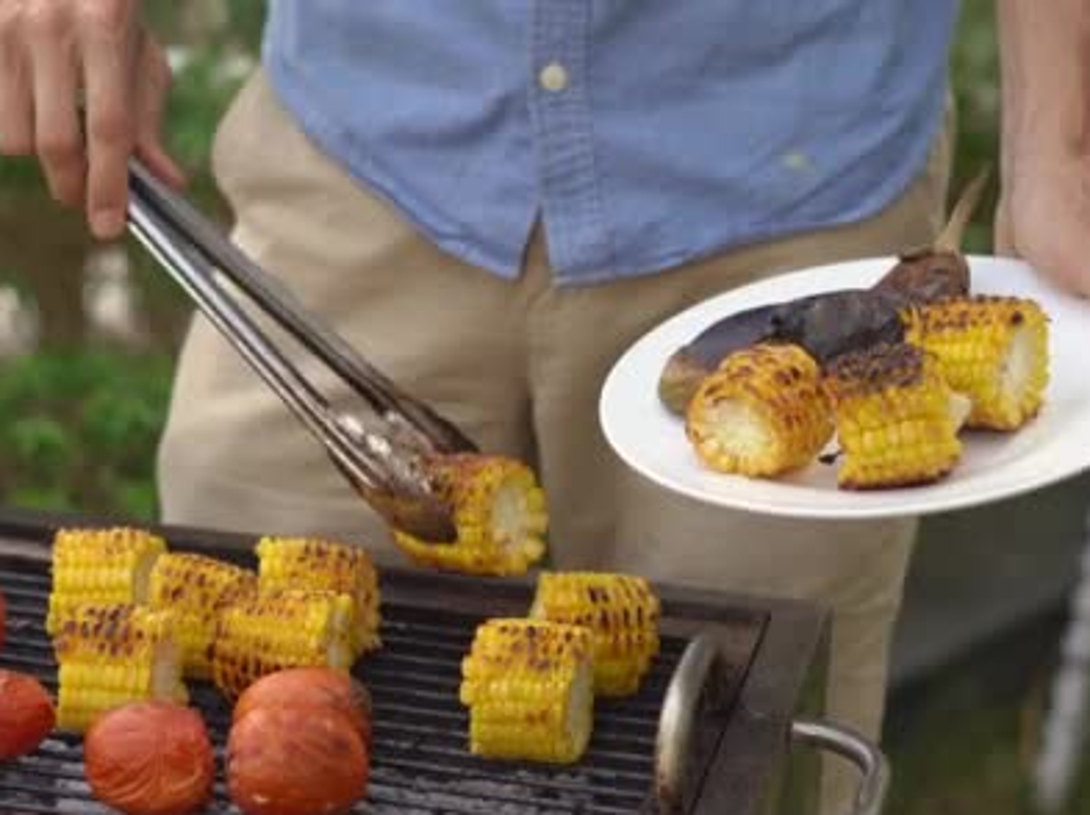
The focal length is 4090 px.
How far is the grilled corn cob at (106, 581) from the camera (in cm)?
181.8
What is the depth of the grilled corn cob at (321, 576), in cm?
182.4
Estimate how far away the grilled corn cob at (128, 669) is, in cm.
175.7
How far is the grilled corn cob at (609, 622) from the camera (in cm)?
179.6
